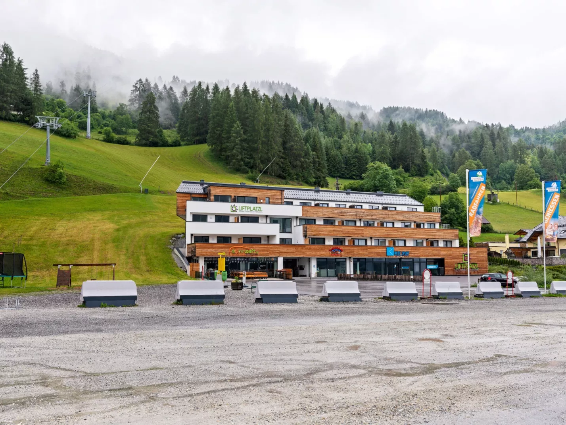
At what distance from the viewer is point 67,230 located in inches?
2312

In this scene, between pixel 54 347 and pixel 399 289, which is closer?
pixel 54 347

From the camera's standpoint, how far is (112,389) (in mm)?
8036

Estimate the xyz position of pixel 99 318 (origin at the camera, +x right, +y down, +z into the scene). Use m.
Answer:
(-6.74, 3.90, 17.59)

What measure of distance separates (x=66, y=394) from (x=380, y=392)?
5.16 meters

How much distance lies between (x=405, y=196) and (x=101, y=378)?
244 feet

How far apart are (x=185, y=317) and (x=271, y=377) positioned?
1026 centimetres

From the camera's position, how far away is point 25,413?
6.80 meters

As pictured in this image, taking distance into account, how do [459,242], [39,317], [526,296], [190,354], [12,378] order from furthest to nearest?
[459,242] > [526,296] > [39,317] > [190,354] > [12,378]

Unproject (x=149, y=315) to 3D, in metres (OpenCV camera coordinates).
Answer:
(-5.32, 4.09, 19.10)

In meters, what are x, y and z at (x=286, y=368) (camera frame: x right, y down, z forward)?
(0.08, 3.16, 9.73)

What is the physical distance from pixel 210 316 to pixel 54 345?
7414mm

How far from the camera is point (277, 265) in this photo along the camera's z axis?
58.1m

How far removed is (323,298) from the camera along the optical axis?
26499 mm

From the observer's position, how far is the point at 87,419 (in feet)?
21.6

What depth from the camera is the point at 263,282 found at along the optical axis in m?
25.3

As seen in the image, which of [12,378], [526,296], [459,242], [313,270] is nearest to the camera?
[12,378]

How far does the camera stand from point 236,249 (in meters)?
54.9

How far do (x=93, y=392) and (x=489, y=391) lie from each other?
262 inches

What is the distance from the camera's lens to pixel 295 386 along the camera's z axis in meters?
8.33

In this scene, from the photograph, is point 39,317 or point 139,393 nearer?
point 139,393

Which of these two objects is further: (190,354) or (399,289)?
(399,289)

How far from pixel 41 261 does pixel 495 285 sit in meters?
41.3
